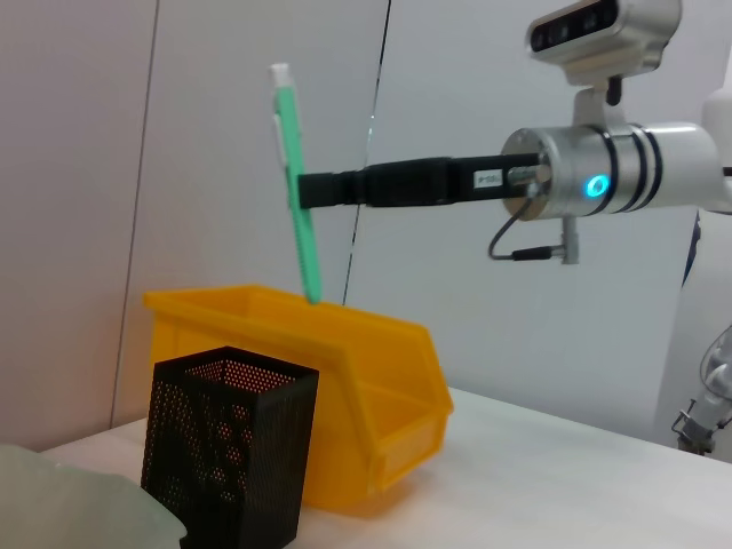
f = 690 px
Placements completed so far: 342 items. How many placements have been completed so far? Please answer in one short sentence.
So far, 342 items have been placed.
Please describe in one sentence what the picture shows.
A robotic arm holds a slender green object with a white end above a white surface on which a yellow-orange bin and a black perforated container stand.
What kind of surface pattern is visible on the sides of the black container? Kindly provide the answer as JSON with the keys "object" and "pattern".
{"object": "black container", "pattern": "perforated with small holes"}
How far from point [518, 62] is point [270, 464]? Use cm. Tell me briefly.
approx 63.8 centimeters
Length of the straight line joining the yellow bin near [344, 376] and point [182, 299]? Use cm. Answer in a sentence.
It's about 17.8 centimeters.
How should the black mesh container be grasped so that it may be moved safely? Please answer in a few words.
Grip opposite outer sides gently.
Can you tell me whether point [182, 299] or the yellow bin near [344, 376] is closer to the camera? Answer in a sentence.
The closer one is the yellow bin near [344, 376].
